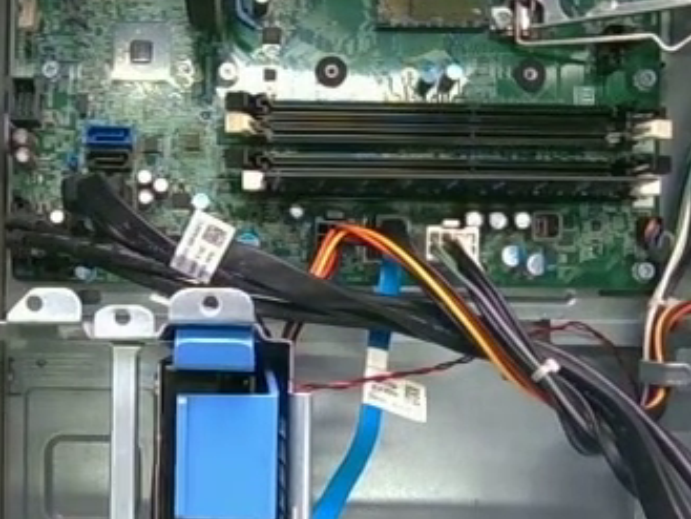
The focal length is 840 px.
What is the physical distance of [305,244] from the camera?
1.024ft

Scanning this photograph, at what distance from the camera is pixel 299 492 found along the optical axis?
18.0cm

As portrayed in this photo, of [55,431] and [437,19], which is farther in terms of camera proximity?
[437,19]

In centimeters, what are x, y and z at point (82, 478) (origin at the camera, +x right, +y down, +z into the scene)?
(-10.1, 8.4, 30.6)

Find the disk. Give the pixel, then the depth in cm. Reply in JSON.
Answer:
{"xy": [229, 459], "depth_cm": 16.7}

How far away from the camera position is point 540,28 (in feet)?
1.092

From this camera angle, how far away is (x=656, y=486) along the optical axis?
0.234 metres

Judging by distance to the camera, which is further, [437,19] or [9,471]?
[437,19]

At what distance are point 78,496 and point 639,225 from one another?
23.6cm

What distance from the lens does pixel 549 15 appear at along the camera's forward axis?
0.332m

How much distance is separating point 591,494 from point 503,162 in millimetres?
136

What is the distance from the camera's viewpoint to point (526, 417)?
0.342 m

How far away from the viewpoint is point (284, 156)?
0.307 m

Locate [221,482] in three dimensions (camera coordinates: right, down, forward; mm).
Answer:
(-25, 46, 166)

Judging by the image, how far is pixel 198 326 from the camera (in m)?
0.168

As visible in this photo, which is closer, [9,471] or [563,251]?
[9,471]

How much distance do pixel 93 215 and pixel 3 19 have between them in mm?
96

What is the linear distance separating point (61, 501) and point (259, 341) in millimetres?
174
